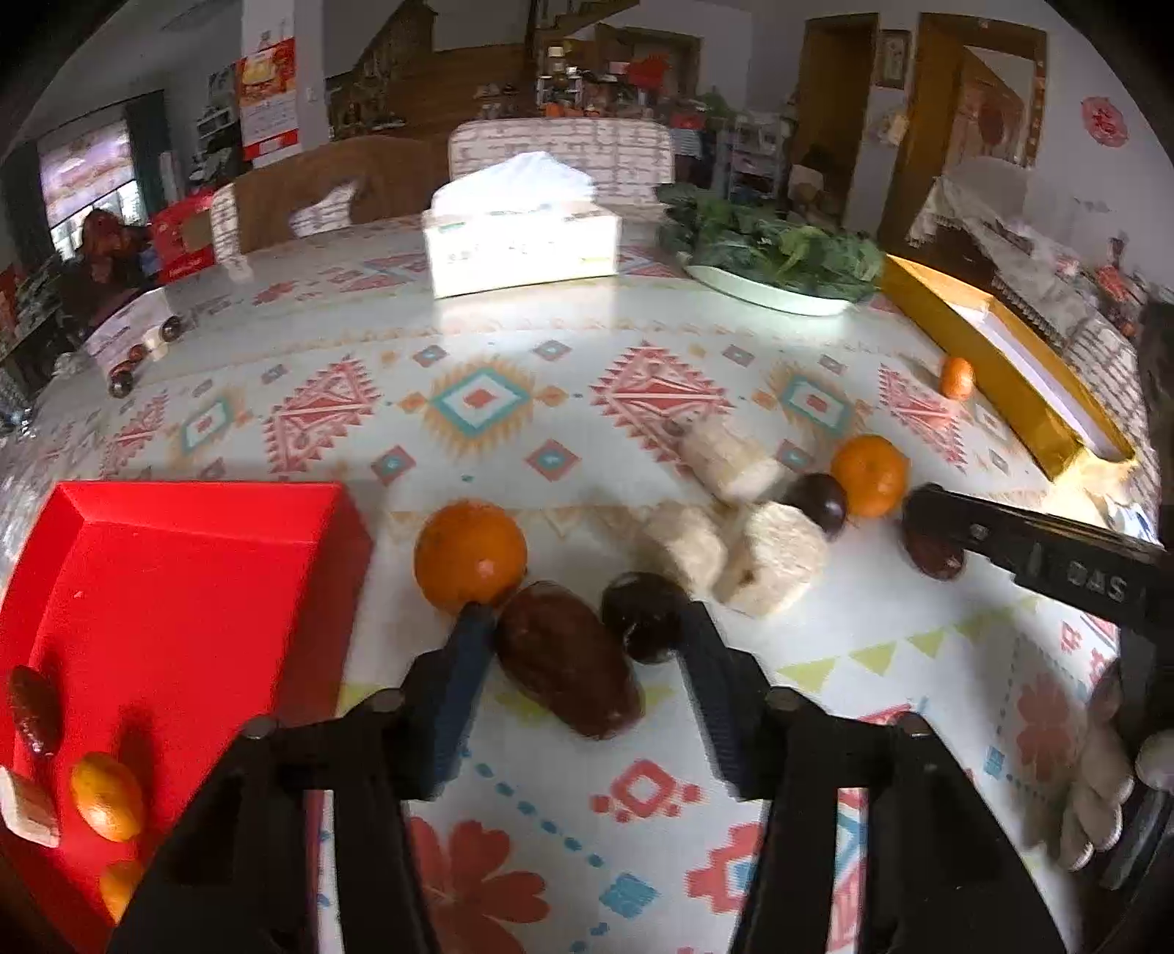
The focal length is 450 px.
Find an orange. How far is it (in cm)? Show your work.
Pixel: (470, 555)
Edge pixels: (450, 503), (486, 603)
Size in the image = √((486 - 450)² + (603 - 503)²) = 106 px
True size ≈ 3.0 cm
Distance = focal length × true size / size in the image = 450 × 3.0 / 106 = 12.7 cm
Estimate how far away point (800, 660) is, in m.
0.134
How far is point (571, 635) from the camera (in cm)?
11.0
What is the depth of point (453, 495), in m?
0.175
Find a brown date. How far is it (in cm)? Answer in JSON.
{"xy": [569, 661], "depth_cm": 10.7}
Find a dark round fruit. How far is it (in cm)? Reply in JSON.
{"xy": [646, 613], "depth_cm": 11.9}
